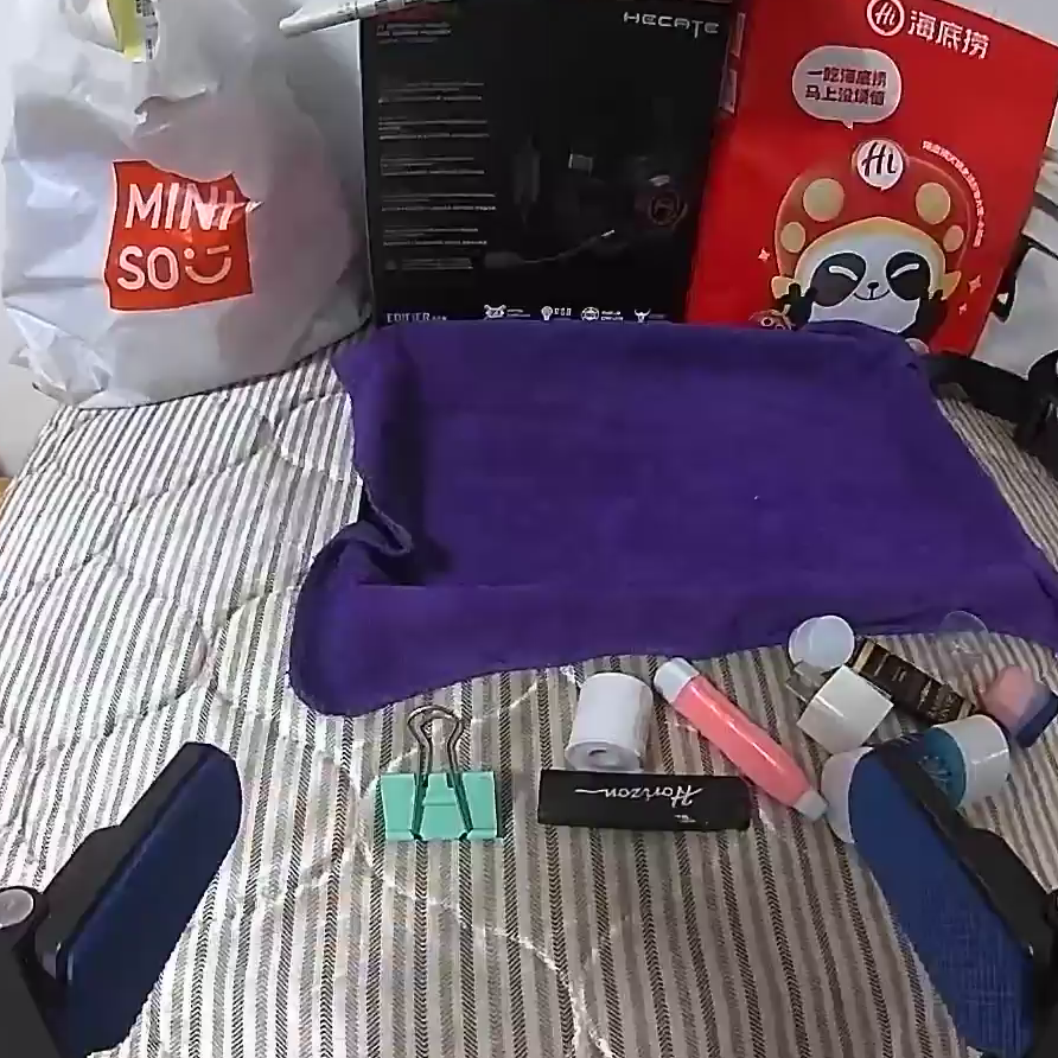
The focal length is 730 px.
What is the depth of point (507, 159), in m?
0.39
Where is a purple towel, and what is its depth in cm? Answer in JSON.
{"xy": [568, 491], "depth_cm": 36.9}
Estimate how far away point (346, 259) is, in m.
0.43
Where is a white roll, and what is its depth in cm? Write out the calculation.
Location: (614, 705)
Endpoints: (601, 771), (617, 672)
Size in pixels = √((617 − 601)² + (771 − 672)²) = 100 px
Actual size ≈ 3.8 cm
Distance = focal length × actual size / size in pixels = 730 × 3.8 / 100 = 27.7 cm
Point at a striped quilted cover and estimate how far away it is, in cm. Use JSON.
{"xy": [555, 1043], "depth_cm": 19.7}
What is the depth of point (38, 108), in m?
0.25
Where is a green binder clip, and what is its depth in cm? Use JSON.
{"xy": [424, 807], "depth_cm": 24.6}
